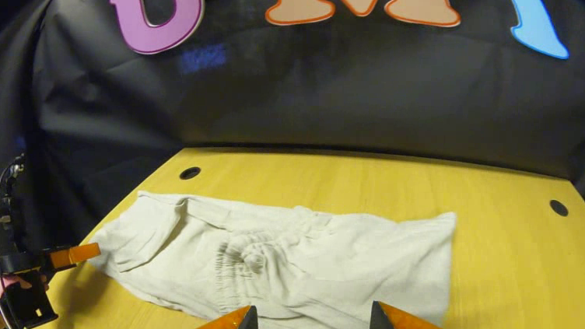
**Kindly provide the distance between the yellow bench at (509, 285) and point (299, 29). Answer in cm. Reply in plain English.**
The straight-line distance between the yellow bench at (509, 285) and point (299, 29) is 58.2 centimetres.

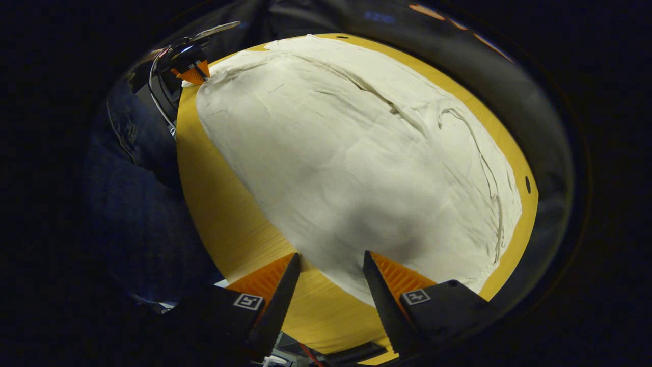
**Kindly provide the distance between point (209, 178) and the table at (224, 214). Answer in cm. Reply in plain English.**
The straight-line distance between point (209, 178) and the table at (224, 214) is 5.7 centimetres.

